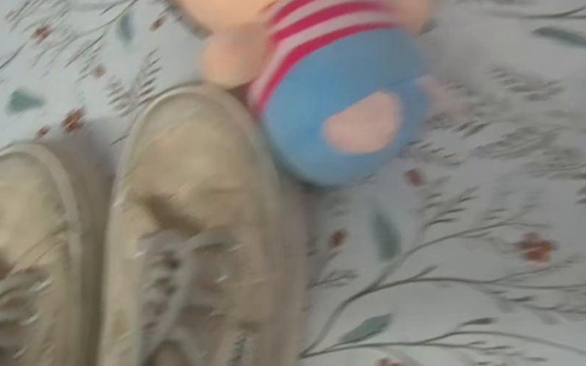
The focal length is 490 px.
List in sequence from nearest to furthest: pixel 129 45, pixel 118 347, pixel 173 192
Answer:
pixel 118 347 → pixel 173 192 → pixel 129 45

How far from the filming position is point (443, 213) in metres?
0.264

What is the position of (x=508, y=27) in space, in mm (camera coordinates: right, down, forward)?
(117, -79, 299)

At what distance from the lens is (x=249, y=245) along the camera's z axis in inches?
8.60

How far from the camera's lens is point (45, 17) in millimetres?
358

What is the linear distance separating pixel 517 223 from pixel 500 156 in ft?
0.113

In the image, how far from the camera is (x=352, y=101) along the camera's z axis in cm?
21.2

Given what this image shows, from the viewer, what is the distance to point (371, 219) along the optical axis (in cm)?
26.8

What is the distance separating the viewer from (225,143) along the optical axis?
0.242m

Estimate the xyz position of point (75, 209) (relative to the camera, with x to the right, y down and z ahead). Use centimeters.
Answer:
(-11.8, 1.3, 25.0)

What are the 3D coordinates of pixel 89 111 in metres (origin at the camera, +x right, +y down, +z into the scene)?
(-0.138, -0.044, 0.320)

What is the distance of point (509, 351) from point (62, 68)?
319mm

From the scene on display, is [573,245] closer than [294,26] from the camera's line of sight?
No

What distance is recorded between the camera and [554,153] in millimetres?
269

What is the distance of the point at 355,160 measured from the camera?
217 mm

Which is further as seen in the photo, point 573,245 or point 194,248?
point 573,245

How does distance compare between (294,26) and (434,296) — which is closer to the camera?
(294,26)

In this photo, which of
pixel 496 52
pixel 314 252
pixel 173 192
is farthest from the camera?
pixel 496 52

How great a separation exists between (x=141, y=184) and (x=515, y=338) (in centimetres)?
19.2

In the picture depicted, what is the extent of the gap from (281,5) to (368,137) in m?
0.071

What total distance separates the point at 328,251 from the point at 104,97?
0.592 ft

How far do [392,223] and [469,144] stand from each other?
0.187 feet

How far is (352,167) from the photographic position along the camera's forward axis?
0.225 meters
